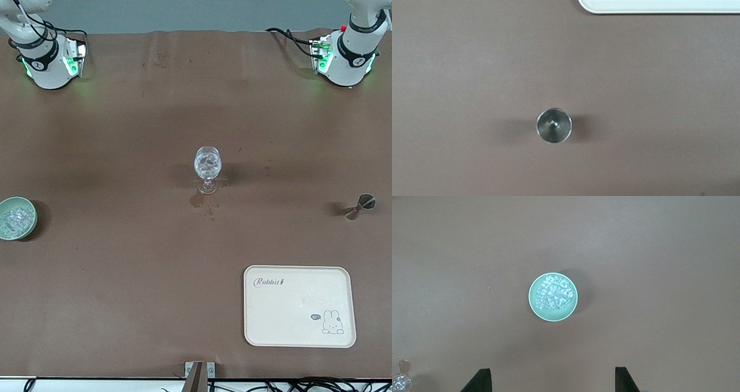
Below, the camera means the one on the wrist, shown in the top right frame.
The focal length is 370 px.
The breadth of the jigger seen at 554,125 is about 5.8 centimetres.
